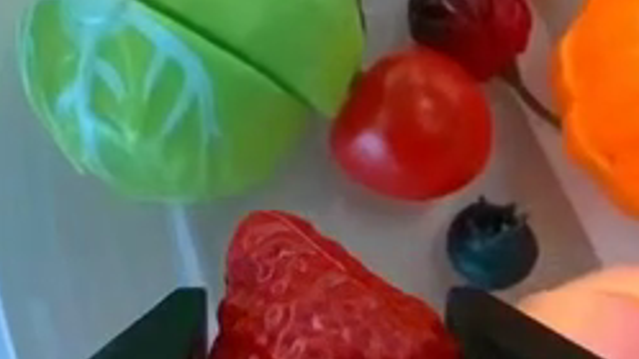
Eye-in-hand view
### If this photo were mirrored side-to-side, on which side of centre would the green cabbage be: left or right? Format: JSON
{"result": "right"}

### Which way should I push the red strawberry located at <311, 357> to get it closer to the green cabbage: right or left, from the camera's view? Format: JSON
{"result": "left"}

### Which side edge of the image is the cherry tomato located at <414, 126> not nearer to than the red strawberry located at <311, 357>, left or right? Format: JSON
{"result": "left"}

